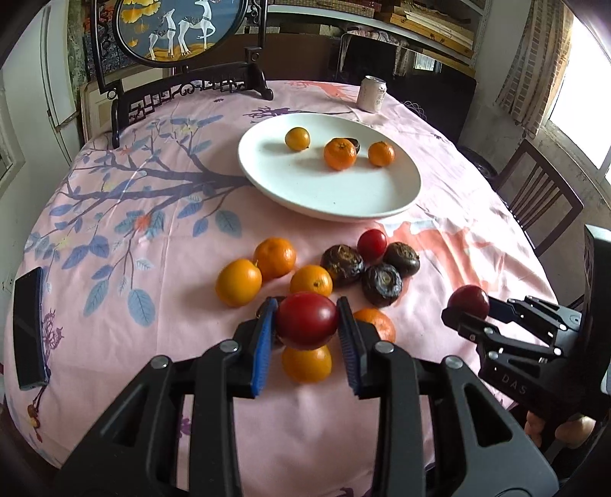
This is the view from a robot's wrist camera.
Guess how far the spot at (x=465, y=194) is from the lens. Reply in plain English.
The z-distance from the camera to the spot at (x=465, y=194) is 34.0 centimetres.
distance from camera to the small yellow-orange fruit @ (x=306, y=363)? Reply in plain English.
The distance between the camera and the small yellow-orange fruit @ (x=306, y=363) comes out to 14.5 centimetres.
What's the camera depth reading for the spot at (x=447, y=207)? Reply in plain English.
The image puts the spot at (x=447, y=207) at a depth of 31.3 centimetres.
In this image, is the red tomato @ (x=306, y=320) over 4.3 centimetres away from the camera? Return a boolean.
True
